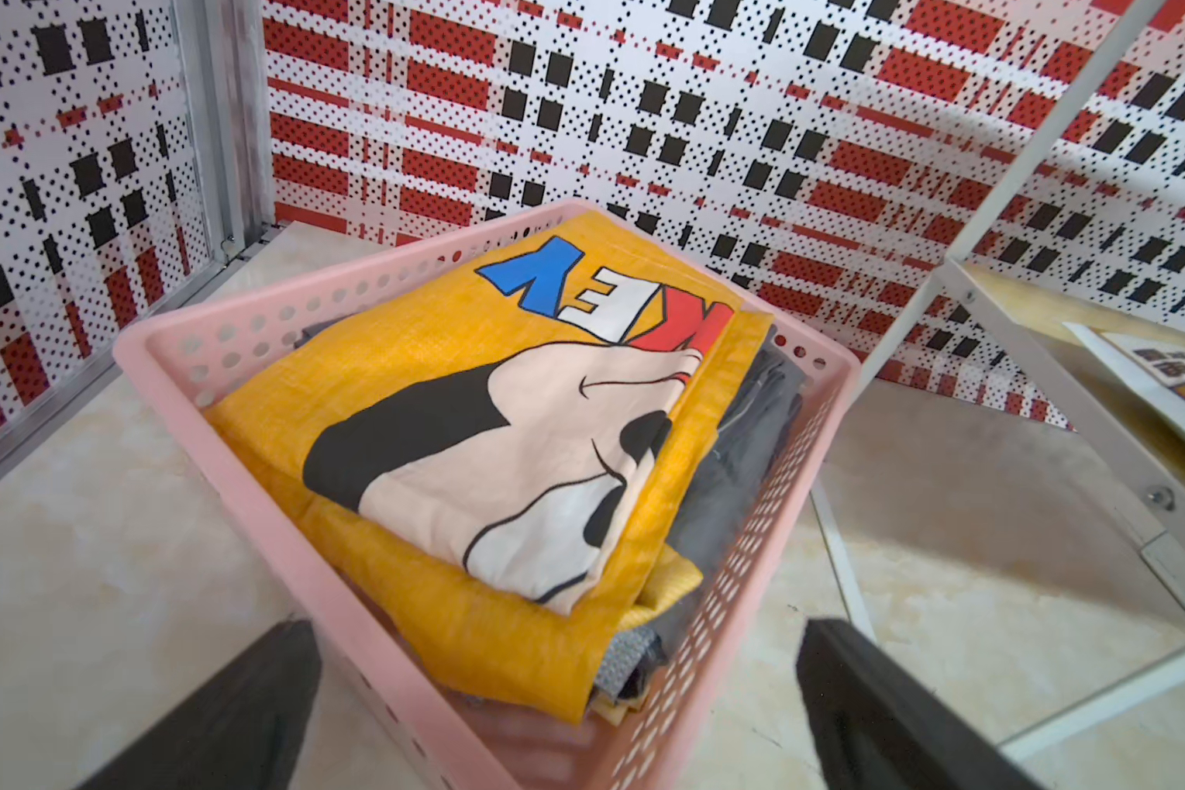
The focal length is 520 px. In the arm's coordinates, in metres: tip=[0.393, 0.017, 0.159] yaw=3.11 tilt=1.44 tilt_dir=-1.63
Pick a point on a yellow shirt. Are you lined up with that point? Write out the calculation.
Yellow shirt: at (449, 374)
Where the gripper would land if lowered vertically: (496, 788)
Gap right in the image: about -0.039 m
Gap up in the image: about 0.160 m
Image right, in the arm's axes = (cos(yaw), sin(yaw)) = (cos(3.11), sin(3.11)) = (-1.000, 0.032)
Image up, in the arm's axes = (-sin(yaw), cos(yaw)) = (-0.032, -1.000)
Move = gap right * image right + gap up * image up = -0.039 * (-1.000, 0.032) + 0.160 * (-0.032, -1.000) = (0.034, -0.161) m
New position = tip + move = (0.393, 0.017) + (0.034, -0.161) = (0.427, -0.144) m
Distance to move = sqrt(0.034^2 + (-0.161)^2) = 0.165 m
Lined up (within 0.02 m)? 0.165 >= 0.02, so no
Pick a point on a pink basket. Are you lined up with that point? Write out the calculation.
Pink basket: at (320, 286)
Where the gripper would land if lowered vertically: (496, 788)
Gap right in the image: about -0.115 m
Gap up in the image: about 0.197 m
Image right, in the arm's axes = (cos(yaw), sin(yaw)) = (cos(3.11), sin(3.11)) = (-1.000, 0.032)
Image up, in the arm's axes = (-sin(yaw), cos(yaw)) = (-0.032, -1.000)
Move = gap right * image right + gap up * image up = -0.115 * (-1.000, 0.032) + 0.197 * (-0.032, -1.000) = (0.109, -0.201) m
New position = tip + move = (0.393, 0.017) + (0.109, -0.201) = (0.502, -0.184) m
Distance to move = sqrt(0.109^2 + (-0.201)^2) = 0.229 m
Lined up (within 0.02 m)? 0.229 >= 0.02, so no
